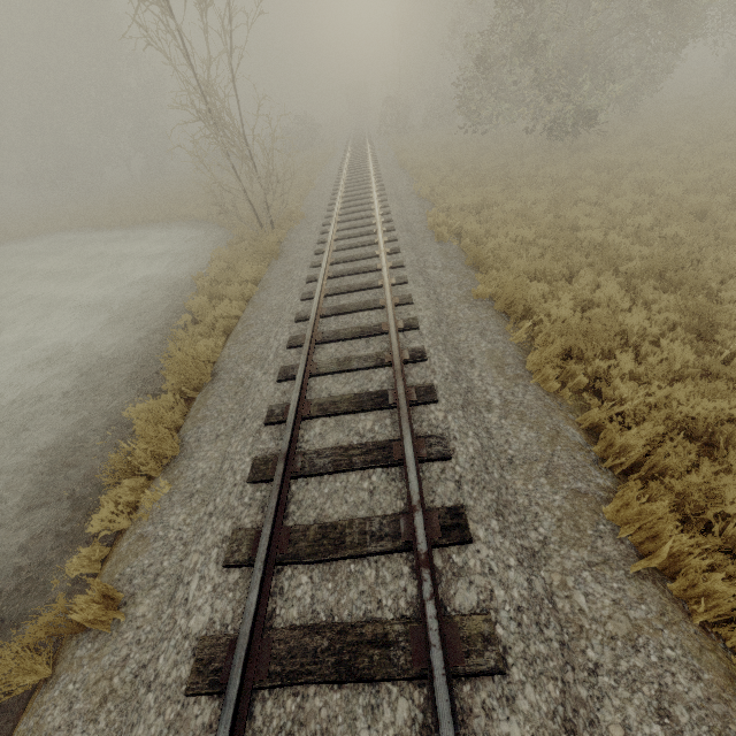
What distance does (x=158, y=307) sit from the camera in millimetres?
11688

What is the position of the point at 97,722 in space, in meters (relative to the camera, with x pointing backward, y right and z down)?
(-3.03, -2.23, 2.92)

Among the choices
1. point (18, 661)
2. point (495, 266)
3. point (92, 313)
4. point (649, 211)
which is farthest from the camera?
point (92, 313)

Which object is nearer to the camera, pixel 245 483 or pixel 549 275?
pixel 245 483

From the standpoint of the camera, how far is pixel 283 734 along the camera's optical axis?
2.67 meters

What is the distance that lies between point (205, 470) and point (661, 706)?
5.03 metres

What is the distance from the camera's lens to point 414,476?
3945mm

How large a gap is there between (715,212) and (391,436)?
10865 millimetres

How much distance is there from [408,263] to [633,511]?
23.2 ft

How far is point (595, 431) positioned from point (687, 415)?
3.77 feet

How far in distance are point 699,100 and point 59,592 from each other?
33781 millimetres

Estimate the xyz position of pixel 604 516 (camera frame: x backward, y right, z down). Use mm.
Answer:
(-3674, 2359, 1487)

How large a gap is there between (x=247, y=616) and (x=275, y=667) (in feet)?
1.43

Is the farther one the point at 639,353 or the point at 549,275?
the point at 549,275

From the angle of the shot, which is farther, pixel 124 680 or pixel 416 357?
pixel 416 357

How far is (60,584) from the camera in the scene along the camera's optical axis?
471 cm

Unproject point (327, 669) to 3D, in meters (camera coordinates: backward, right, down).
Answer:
(-2.88, -0.32, 2.36)

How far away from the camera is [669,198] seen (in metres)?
10.6

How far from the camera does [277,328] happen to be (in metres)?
7.78

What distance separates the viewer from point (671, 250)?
7.38 meters

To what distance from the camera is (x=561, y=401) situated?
5273 mm

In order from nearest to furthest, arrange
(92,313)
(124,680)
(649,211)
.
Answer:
(124,680) < (649,211) < (92,313)

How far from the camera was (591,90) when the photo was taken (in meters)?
20.0
